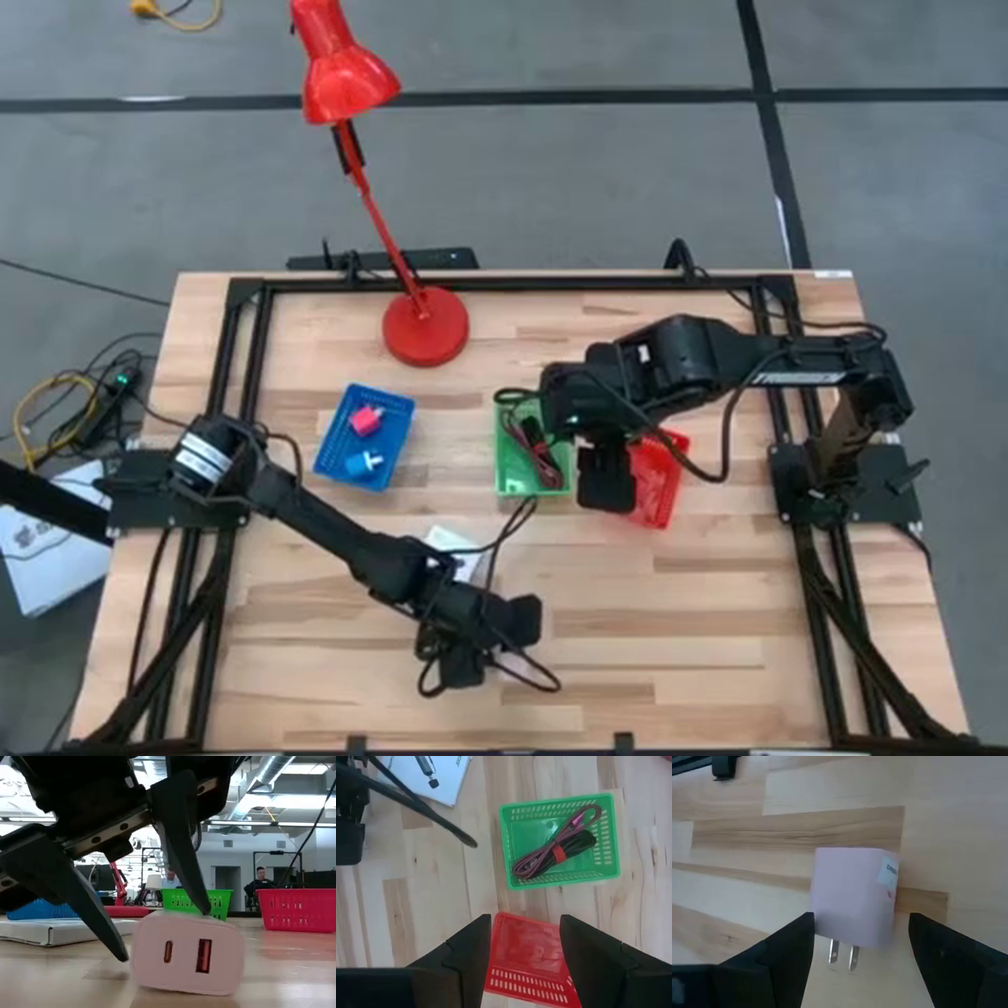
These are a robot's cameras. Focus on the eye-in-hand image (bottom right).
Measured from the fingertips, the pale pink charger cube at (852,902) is 1.6 cm away.
